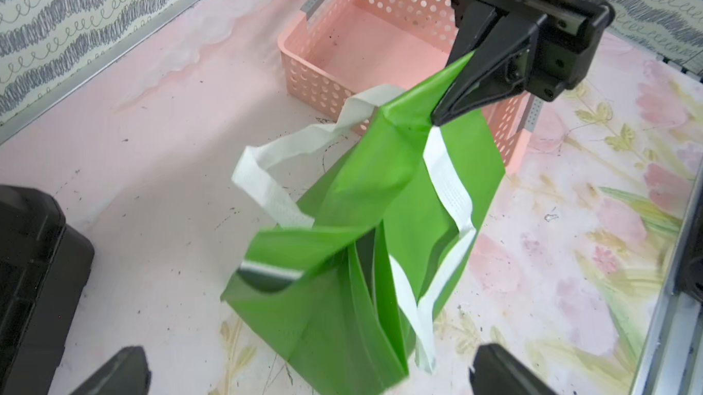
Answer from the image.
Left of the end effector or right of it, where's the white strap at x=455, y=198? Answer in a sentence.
The white strap at x=455, y=198 is positioned to the gripper's right.
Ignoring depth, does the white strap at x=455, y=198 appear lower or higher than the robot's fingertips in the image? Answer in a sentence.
In the image, the white strap at x=455, y=198 appears higher than the robot's fingertips.
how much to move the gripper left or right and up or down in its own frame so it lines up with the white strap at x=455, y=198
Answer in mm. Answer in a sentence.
Aligning the claw with the white strap at x=455, y=198 in gripper coordinates takes 119 mm right and 59 mm down.
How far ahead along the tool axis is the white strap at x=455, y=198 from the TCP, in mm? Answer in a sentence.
To be level with the white strap at x=455, y=198, the gripper must still advance 180 mm.
